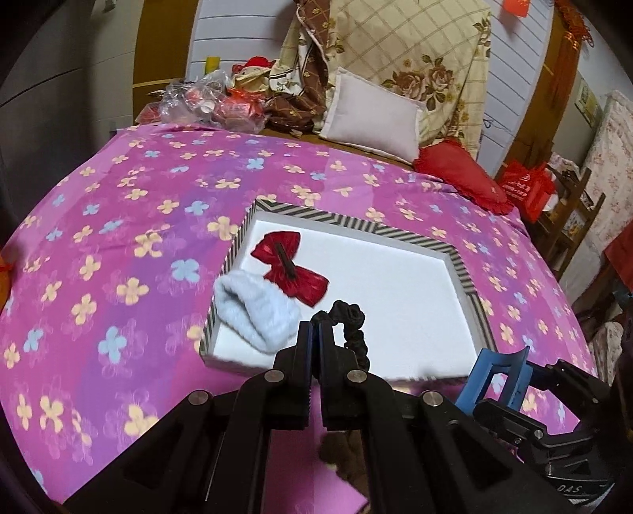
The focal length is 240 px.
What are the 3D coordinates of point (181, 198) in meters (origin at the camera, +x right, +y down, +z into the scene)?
(-0.226, -0.112, 0.351)

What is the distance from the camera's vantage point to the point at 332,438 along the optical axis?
0.561ft

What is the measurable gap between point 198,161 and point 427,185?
1.837 feet

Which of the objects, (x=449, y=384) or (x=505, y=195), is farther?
(x=505, y=195)

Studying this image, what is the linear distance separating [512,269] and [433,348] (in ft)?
1.298

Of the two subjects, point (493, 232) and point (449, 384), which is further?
point (493, 232)

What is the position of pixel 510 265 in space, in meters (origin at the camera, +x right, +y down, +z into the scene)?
(0.484, -0.002, 0.465)

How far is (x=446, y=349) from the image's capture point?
263mm

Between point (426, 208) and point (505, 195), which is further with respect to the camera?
point (505, 195)

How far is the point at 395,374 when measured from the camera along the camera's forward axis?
0.230m

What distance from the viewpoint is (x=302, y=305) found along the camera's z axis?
26.5 centimetres

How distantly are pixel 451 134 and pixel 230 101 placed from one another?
3.112ft

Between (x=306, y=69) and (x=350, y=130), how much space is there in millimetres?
301

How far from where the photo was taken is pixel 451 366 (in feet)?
0.812

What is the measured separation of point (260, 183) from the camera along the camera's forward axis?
0.429 m

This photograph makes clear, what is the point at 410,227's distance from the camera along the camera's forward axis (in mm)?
443

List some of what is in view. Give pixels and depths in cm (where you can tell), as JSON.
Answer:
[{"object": "striped tray", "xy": [455, 259], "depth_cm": 35.5}, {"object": "red bow", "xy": [291, 267], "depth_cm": 27.1}, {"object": "black scrunchie", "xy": [352, 320]}, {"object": "pale blue fluffy band", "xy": [257, 312]}]

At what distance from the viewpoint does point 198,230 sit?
0.999 feet
